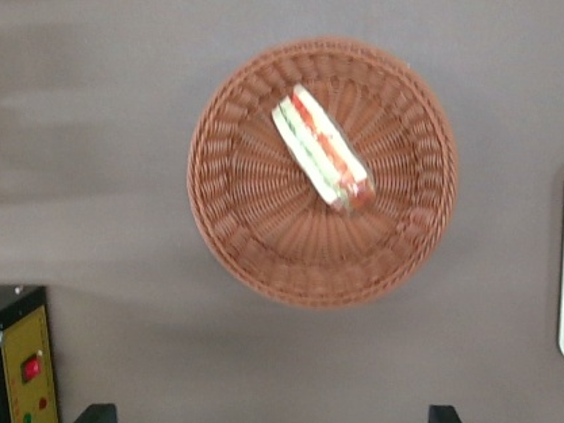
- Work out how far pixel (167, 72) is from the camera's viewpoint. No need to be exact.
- Somewhere near 62 cm.
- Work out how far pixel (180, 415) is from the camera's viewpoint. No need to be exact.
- Somewhere near 69 cm.
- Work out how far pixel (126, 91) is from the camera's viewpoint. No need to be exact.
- Somewhere near 63 cm.
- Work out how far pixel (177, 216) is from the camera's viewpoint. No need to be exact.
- Somewhere near 65 cm.
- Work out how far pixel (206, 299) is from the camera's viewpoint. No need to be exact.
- Somewhere near 66 cm.
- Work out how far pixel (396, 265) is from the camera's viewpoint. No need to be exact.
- Somewhere near 59 cm.
